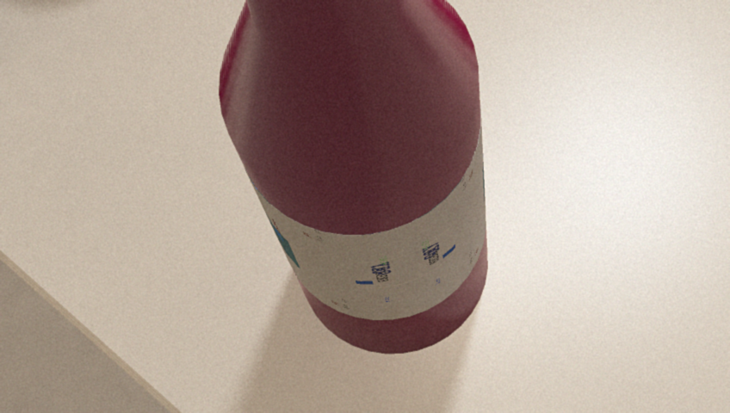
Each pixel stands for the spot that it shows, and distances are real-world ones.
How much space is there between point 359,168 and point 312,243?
0.161 feet

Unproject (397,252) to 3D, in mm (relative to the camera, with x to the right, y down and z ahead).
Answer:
(8, 11, 357)

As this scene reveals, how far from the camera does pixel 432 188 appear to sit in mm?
330

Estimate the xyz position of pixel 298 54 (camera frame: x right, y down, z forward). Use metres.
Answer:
(-0.013, -0.030, 0.284)

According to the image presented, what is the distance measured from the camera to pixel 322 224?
0.337m

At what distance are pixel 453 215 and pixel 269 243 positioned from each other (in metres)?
0.120

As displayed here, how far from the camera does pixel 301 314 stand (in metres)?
0.456

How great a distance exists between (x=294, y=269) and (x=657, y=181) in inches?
5.01

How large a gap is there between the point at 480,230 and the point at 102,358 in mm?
972

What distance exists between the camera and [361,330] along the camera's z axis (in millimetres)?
427

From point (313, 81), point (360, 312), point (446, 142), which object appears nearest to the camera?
point (313, 81)

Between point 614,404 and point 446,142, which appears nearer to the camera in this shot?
point 446,142

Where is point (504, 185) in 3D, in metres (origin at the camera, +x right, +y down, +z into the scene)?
(0.045, -0.007, 0.464)

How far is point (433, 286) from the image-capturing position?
39.4 cm

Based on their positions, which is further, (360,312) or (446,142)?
(360,312)

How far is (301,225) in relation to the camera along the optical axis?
0.344 meters

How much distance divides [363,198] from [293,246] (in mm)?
57

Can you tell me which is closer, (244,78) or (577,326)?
(244,78)

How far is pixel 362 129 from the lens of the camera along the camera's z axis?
302 millimetres

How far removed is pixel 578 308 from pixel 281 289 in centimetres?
9.4

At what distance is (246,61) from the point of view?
303mm

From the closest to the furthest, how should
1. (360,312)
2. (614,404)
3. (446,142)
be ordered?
(446,142) < (360,312) < (614,404)

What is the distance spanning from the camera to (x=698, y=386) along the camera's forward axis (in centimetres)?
43.6
